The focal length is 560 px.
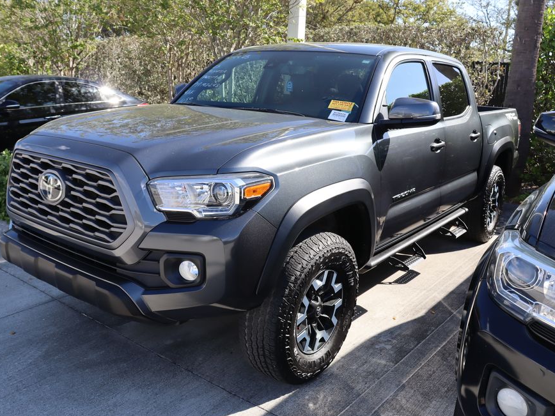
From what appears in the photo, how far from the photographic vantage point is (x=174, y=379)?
3118 mm

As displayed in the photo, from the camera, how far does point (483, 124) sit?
16.4ft

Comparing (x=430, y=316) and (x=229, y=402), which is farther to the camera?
(x=430, y=316)

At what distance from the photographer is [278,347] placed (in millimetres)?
2802

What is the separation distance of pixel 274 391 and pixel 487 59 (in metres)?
7.68

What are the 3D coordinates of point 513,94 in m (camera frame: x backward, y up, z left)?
(-7.19, 1.45, -3.01)

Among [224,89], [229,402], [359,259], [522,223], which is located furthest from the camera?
[224,89]

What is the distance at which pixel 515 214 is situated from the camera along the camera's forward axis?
8.33 ft

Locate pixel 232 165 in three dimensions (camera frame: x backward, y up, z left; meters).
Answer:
(-2.58, 0.20, 0.21)

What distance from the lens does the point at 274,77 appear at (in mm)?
3979

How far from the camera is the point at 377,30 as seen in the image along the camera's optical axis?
10.7 m

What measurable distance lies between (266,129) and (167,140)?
23.7 inches

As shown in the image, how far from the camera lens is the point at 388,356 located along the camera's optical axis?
342 cm

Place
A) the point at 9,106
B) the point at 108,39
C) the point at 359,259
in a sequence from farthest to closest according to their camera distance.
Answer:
the point at 108,39 > the point at 9,106 > the point at 359,259

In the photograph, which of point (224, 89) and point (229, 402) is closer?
point (229, 402)

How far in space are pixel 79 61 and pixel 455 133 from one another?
10551mm

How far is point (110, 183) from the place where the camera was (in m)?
2.58

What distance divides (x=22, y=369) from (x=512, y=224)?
2714 millimetres

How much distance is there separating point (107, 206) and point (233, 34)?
21.2 ft

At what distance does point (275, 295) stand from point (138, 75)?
12.4 m

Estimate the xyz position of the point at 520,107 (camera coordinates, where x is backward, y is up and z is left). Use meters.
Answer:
(-7.17, 1.28, -3.10)

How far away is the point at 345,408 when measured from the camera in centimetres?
291
